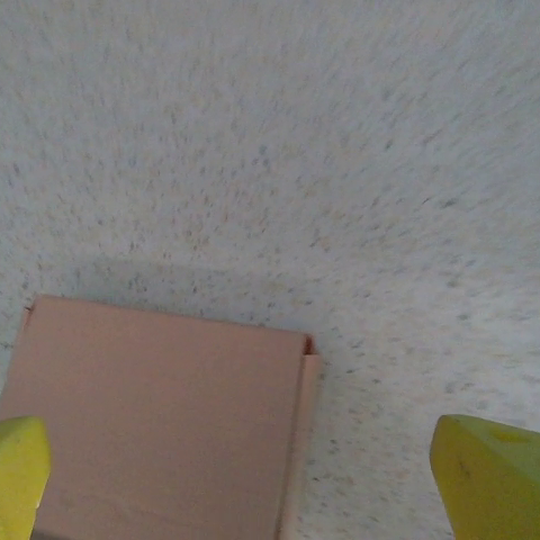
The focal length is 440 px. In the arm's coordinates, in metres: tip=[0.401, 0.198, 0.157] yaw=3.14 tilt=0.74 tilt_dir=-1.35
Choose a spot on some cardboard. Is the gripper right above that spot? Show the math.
Cardboard: at (177, 415)
Spot straight below the gripper: (284, 413)
Gap right in the image ≈ -0.047 m
Gap up in the image ≈ -0.001 m
Image right, in the arm's axes = (cos(yaw), sin(yaw)) = (cos(3.14), sin(3.14)) = (-1.000, 0.002)
Image up, in the arm's axes = (-sin(yaw), cos(yaw)) = (-0.002, -1.000)
Move = gap right × image right + gap up × image up = -0.047 × (-1.000, 0.002) + (-0.001) × (-0.002, -1.000) = (0.047, 0.001) m
Target = tip + move = (0.401, 0.198) + (0.047, 0.001) = (0.448, 0.199) m
Distance to move = √(0.047² + 0.001²) = 0.047 m
Lined up (within 0.02 m)? 0.047 ≥ 0.02, so no
